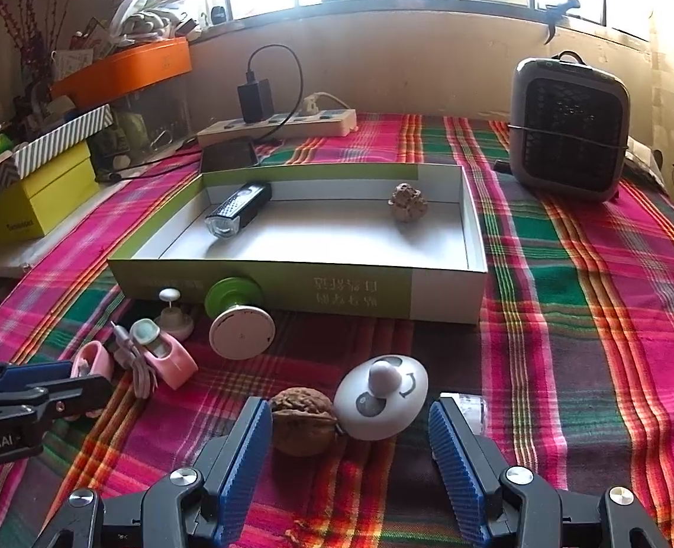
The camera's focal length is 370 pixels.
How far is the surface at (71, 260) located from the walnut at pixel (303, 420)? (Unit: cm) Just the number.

33.4

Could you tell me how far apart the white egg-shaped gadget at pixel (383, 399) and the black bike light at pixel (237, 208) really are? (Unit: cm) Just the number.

20.2

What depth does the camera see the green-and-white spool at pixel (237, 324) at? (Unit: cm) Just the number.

17.2

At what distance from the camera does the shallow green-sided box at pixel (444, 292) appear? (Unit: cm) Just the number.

17.8

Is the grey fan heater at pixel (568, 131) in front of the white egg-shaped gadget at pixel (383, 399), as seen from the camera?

no

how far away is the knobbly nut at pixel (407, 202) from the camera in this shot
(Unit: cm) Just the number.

25.7

